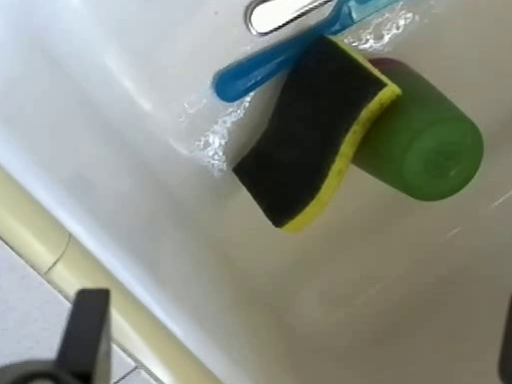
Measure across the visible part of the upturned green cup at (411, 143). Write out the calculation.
Physical size ≈ 6.6 cm
Endpoints: (387, 185), (441, 92)
Size in the image = √((441 − 387)² + (185 − 92)²) = 108 px
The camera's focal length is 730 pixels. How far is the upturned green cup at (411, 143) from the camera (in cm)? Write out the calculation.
Distance from the camera = focal length × physical size ÷ size in the image = 730 × 6.6 ÷ 108 = 44.6 cm
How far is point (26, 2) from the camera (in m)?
0.422
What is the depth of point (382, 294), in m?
0.603
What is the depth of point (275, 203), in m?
0.488
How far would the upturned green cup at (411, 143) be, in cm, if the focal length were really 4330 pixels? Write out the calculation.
Distance from the camera = focal length × physical size ÷ size in the image = 4330 × 6.6 ÷ 108 = 264.6 cm
